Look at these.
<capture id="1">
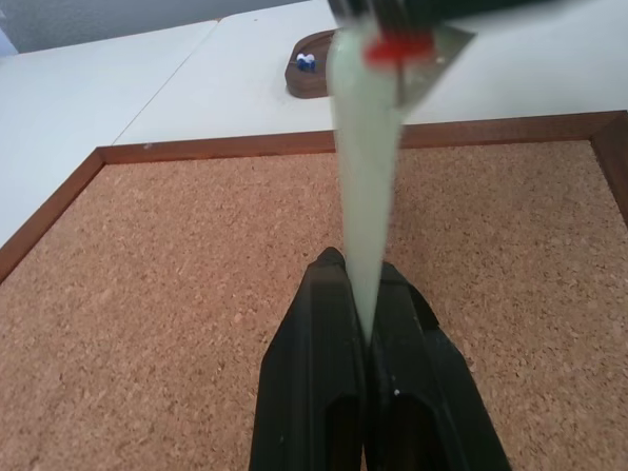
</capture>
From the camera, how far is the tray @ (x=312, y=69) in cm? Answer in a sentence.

It's 29.1 cm away.

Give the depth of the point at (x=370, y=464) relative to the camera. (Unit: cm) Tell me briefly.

Estimated at 6.3 cm.

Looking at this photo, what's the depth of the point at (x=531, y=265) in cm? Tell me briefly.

Roughly 14.2 cm from the viewpoint.

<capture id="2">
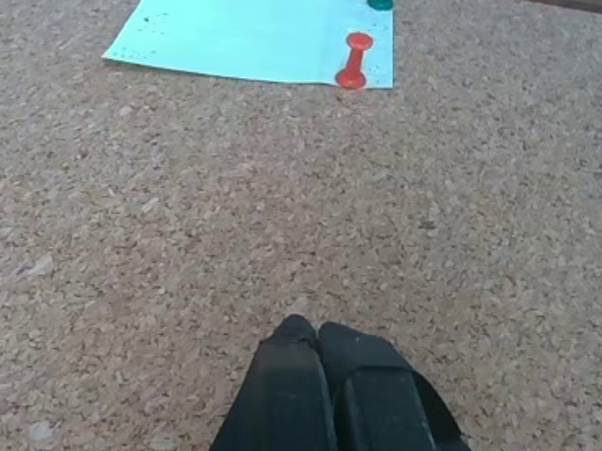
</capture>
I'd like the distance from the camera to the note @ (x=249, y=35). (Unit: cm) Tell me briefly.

Approximately 18.7 cm.

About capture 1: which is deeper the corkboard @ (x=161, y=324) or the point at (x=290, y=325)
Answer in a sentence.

The corkboard @ (x=161, y=324) lies farther out.

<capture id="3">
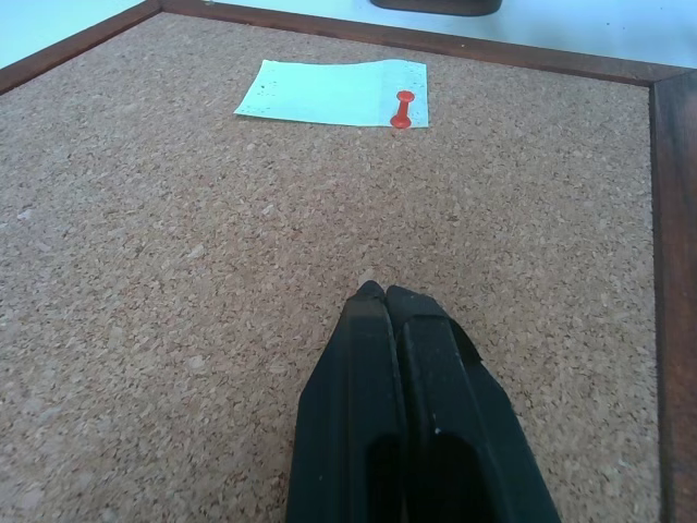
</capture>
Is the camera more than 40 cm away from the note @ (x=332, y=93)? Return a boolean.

false

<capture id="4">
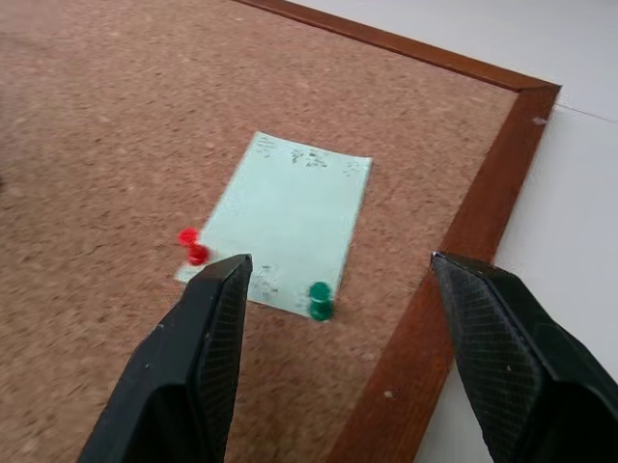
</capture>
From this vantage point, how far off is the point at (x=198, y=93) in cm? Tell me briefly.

Depth: 18.6 cm.

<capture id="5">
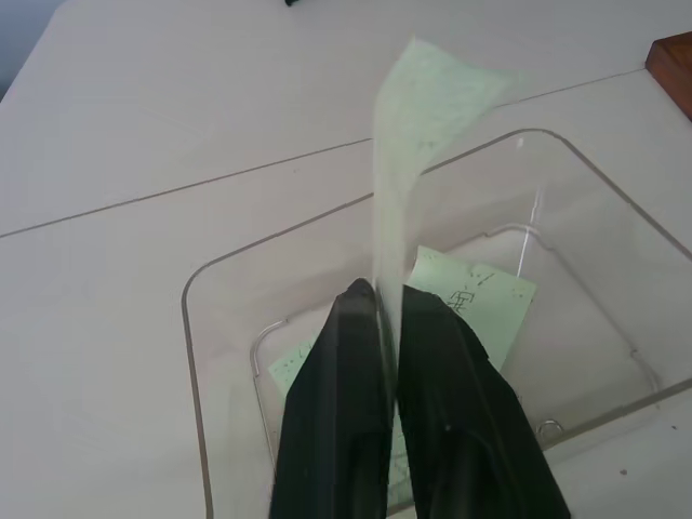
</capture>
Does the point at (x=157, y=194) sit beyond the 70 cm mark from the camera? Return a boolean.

false

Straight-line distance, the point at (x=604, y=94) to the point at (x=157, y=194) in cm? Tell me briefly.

Looks like 28.8 cm.

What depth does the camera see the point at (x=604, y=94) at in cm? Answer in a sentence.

It's roughly 24.0 cm from the lens.

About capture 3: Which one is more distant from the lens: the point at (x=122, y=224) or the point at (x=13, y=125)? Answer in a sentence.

I think the point at (x=13, y=125).

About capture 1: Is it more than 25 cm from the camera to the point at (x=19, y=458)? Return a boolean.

false

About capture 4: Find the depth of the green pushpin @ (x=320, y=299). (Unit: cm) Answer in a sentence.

The depth is 11.3 cm.

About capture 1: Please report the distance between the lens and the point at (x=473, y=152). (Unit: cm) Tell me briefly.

19.1 cm.

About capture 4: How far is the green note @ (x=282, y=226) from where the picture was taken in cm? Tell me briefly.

Depth: 13.6 cm.

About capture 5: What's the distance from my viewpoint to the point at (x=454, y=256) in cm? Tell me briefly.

Maybe 20.8 cm.

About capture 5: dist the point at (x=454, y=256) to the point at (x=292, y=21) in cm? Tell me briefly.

roughly 30.0 cm

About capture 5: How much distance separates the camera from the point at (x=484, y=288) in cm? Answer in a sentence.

The depth is 19.0 cm.

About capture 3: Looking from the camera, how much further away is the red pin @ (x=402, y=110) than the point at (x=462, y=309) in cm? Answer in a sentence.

The red pin @ (x=402, y=110) sits 6.2 cm further back.

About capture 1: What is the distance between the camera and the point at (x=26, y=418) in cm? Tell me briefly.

Estimated at 13.8 cm.

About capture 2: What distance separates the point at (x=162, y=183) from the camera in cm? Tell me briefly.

Roughly 13.9 cm.

